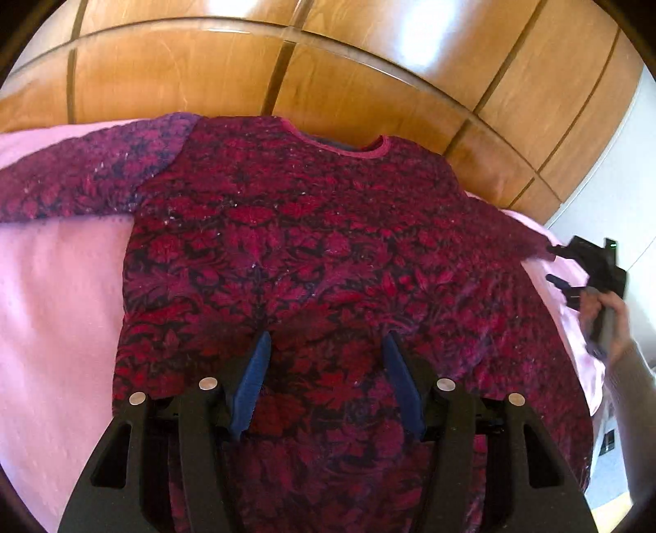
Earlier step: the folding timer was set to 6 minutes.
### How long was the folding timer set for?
The folding timer was set for 6 minutes.

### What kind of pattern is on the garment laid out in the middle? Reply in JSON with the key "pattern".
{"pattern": "floral"}

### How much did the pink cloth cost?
Can't tell from the photo

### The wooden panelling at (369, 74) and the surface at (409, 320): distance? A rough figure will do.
38 centimetres

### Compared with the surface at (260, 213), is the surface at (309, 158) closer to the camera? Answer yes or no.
no

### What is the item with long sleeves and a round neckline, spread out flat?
A long-sleeved top

